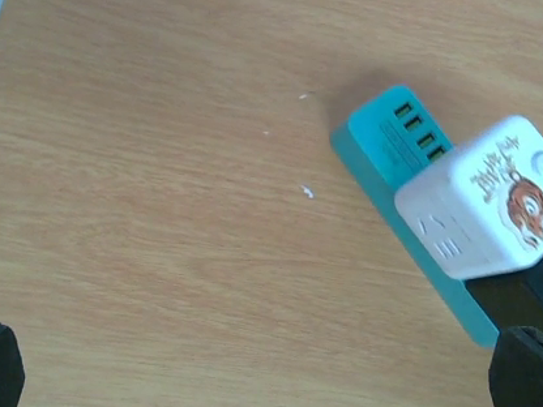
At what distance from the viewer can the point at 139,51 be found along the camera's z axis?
30.0cm

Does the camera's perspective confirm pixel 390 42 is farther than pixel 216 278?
Yes

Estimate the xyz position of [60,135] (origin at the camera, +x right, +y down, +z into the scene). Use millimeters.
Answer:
(-119, -39, 282)

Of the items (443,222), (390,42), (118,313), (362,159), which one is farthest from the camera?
(390,42)

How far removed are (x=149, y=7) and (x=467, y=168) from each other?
0.211 metres

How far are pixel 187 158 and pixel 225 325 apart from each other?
9.6 centimetres

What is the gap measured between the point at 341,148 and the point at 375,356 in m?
0.121

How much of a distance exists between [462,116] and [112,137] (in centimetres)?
22.3

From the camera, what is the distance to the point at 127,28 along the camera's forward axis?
0.989 ft

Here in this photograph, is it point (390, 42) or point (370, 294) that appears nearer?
point (370, 294)

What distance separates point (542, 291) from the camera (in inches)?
8.88

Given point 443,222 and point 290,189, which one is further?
point 290,189

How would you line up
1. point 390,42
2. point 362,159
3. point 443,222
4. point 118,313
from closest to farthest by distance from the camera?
1. point 443,222
2. point 118,313
3. point 362,159
4. point 390,42

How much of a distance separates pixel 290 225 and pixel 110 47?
0.151 metres

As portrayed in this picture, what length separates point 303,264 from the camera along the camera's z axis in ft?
0.978

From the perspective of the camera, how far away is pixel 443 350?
1.004 feet

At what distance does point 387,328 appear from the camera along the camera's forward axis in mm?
302

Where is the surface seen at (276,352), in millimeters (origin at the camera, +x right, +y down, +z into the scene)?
(2, 82, 286)

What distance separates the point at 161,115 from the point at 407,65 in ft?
0.542

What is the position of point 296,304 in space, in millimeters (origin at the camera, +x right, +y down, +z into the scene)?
(14, 57, 293)

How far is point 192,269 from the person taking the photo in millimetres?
285

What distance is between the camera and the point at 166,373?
0.893ft

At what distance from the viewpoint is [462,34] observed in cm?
35.0
